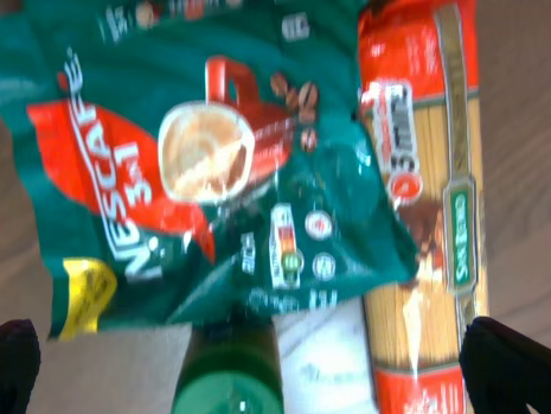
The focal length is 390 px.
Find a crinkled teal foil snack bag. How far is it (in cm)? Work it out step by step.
Pixel: (196, 161)
Edges: (29, 193), (351, 116)
Size in pixels = √((351 − 29)² + (193 − 116)²) = 331 px
Actual size ≈ 17.8 cm
Depth = focal length × actual size ÷ size in pixels = 390 × 17.8 ÷ 331 = 21.0 cm
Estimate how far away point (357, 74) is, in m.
0.206
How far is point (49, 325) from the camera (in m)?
0.294
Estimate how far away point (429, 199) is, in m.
0.241
